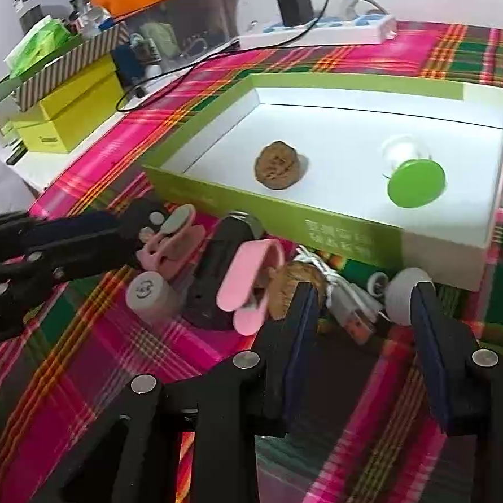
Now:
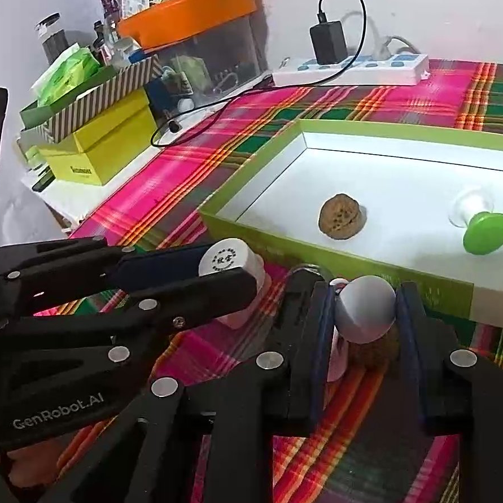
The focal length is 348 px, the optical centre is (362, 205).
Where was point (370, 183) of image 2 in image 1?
[318, 135]
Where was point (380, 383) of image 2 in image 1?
hidden
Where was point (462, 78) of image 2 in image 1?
[429, 38]
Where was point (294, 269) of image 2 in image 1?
[223, 217]
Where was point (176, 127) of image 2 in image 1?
[142, 92]
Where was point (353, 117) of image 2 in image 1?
[310, 73]
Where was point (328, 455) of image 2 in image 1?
hidden
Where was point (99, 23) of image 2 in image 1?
out of view
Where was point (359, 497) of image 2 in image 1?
[272, 466]
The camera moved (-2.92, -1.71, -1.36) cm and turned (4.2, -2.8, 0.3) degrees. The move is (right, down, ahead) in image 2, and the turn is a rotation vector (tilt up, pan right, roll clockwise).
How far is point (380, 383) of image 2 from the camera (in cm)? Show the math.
In image 1: hidden, so can't triangulate
Depth ≈ 16.0 cm
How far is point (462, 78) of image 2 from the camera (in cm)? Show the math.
In image 1: (429, 38)
Lens distortion: too large to triangulate
Depth ≈ 45.0 cm
